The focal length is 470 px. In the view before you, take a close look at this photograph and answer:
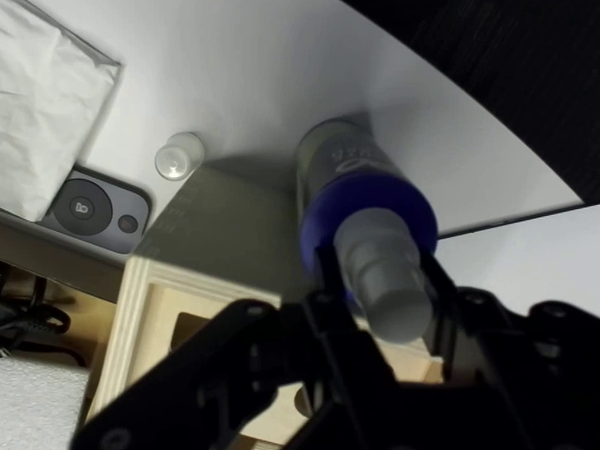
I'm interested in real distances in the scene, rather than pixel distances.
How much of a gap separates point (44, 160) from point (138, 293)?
0.160 meters

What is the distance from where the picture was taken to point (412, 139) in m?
0.308

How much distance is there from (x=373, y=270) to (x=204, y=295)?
7.1 cm

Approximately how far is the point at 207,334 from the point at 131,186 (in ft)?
0.738

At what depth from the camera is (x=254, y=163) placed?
0.308 meters

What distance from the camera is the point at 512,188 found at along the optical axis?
12.83 inches

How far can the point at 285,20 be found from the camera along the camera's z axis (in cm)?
27.8

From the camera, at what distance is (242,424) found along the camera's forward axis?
0.113m

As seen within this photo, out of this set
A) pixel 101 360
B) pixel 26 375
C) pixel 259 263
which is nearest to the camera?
pixel 259 263

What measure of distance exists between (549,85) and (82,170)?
113.7 centimetres

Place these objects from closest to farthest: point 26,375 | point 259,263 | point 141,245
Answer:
point 141,245, point 259,263, point 26,375

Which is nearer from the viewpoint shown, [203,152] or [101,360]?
[203,152]

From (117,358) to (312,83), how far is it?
0.638 feet

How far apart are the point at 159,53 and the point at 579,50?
1.133 meters

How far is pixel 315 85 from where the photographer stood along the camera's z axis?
0.292 m

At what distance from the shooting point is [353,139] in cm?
25.1

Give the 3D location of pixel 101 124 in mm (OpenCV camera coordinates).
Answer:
(-125, -63, 290)

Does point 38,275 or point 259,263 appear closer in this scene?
point 259,263

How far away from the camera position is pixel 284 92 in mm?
292

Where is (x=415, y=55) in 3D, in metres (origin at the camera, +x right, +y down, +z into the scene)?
(0.070, -0.104, 0.290)

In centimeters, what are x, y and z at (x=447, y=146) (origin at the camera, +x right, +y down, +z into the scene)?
(9.7, -5.2, 31.1)

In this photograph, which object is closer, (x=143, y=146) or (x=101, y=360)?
(x=143, y=146)

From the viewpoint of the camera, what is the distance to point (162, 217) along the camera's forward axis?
0.210 m
